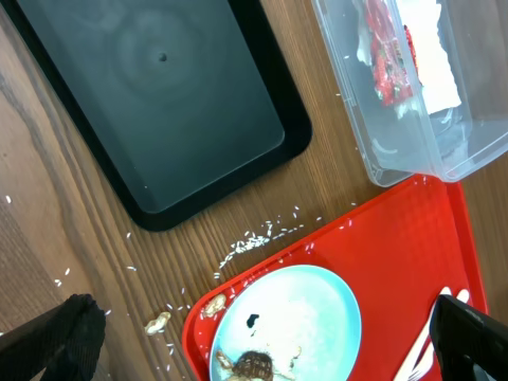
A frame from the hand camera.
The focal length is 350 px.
Moving the light blue plate at pixel (301, 297) over to the black tray at pixel (168, 77) requires a horizontal shift in the frame to the left.
Which way the black tray at pixel (168, 77) moves to reach the red tray at pixel (397, 248), left or right in the image: right.
Along the image's vertical axis, the red tray at pixel (397, 248) is displaced from the black tray at pixel (168, 77) in this direction: down.
Vertical direction in the photo, the black tray at pixel (168, 77) to the light blue plate at pixel (301, 297): down.
